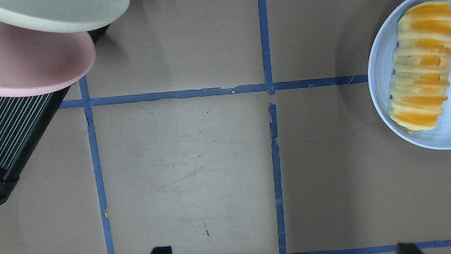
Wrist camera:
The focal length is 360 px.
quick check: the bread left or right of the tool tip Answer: right
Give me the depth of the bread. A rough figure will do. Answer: about 0.42 metres
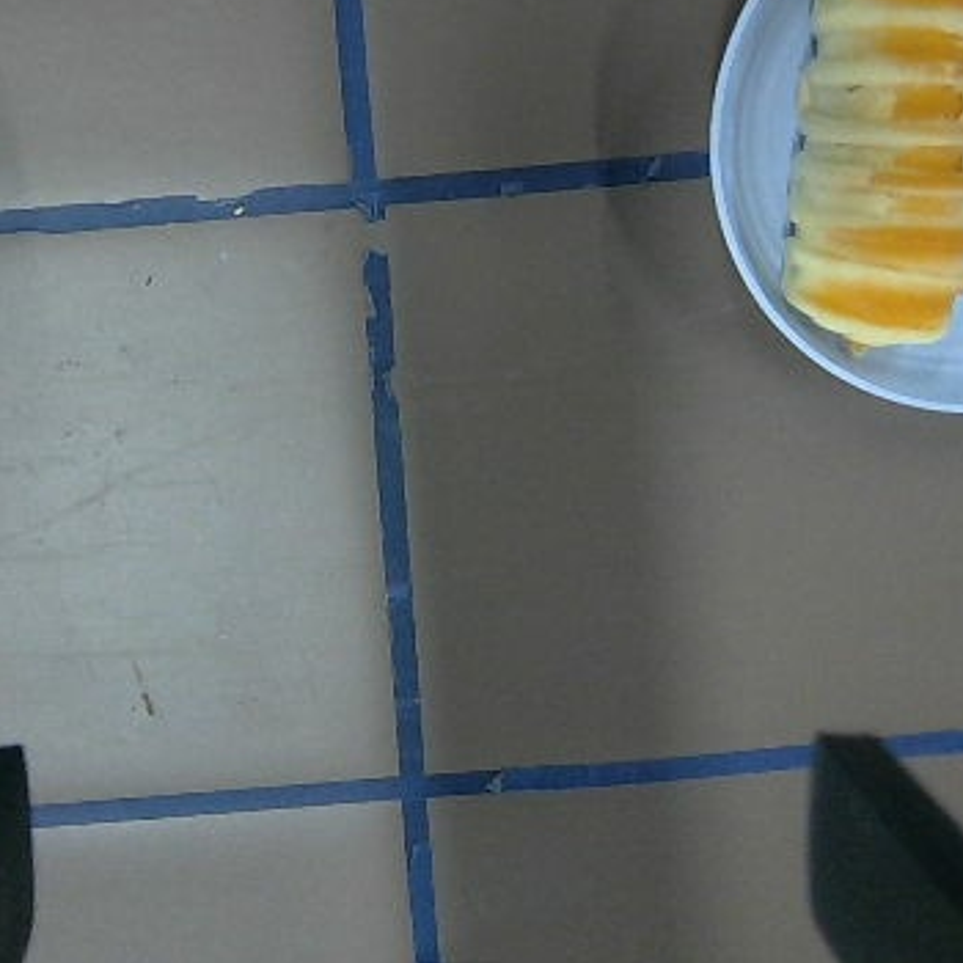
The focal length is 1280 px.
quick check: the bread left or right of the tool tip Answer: right
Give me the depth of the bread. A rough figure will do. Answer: about 0.42 metres
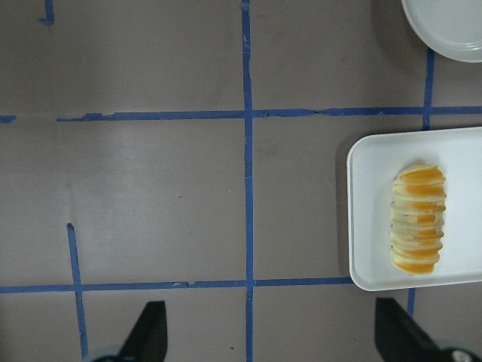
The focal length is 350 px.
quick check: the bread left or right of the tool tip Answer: right
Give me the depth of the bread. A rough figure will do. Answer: about 0.45 metres
